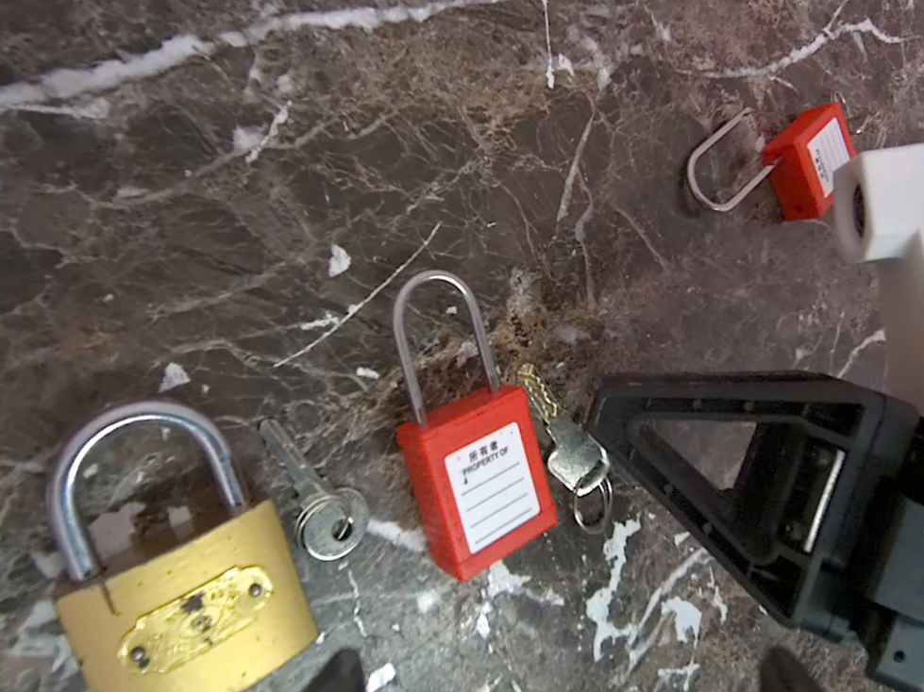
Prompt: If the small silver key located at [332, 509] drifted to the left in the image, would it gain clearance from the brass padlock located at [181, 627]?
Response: no

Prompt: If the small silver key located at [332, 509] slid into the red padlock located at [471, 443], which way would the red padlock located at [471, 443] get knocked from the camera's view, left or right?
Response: right

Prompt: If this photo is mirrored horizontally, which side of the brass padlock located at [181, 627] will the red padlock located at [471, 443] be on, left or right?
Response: left

